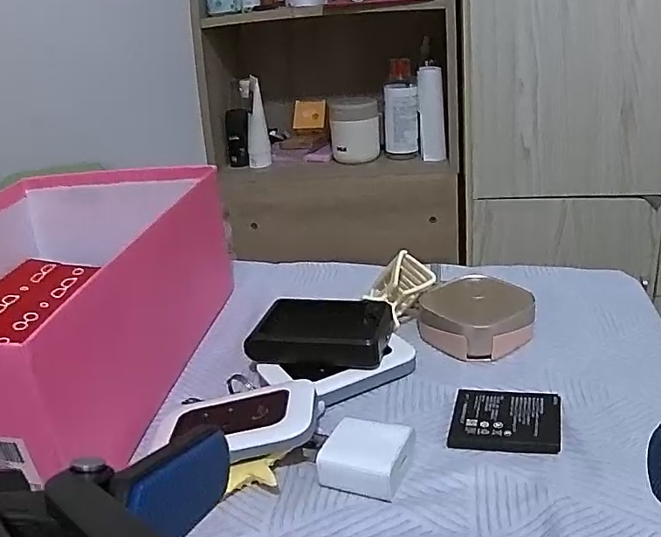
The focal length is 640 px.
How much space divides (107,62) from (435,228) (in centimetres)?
99.8

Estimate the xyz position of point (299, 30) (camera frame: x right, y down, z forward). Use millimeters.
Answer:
(-84, -546, 1438)

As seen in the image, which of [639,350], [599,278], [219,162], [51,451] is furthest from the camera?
[219,162]

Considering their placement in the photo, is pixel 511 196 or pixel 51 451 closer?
pixel 51 451

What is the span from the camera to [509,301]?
0.462m

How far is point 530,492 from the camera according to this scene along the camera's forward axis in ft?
1.044

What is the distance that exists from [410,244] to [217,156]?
0.434 metres

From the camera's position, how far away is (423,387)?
16.59 inches

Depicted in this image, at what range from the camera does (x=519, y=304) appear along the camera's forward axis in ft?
1.498

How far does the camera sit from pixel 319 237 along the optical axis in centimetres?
132.0

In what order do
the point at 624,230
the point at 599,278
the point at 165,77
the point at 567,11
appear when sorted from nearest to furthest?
1. the point at 599,278
2. the point at 567,11
3. the point at 624,230
4. the point at 165,77

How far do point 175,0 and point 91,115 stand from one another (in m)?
0.400

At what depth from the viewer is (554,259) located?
1.230 metres

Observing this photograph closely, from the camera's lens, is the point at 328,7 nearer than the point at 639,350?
No

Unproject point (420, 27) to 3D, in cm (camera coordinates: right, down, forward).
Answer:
(19.0, -54.3, 139.2)

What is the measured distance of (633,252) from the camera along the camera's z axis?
3.931 feet

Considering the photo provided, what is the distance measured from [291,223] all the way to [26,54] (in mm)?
992

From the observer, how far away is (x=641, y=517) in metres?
0.287

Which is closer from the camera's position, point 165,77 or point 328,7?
point 328,7

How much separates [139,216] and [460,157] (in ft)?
2.627

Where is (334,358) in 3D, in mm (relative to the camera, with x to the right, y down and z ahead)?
(2, 58, 420)

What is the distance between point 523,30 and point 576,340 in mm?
789

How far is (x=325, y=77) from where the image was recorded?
4.846ft
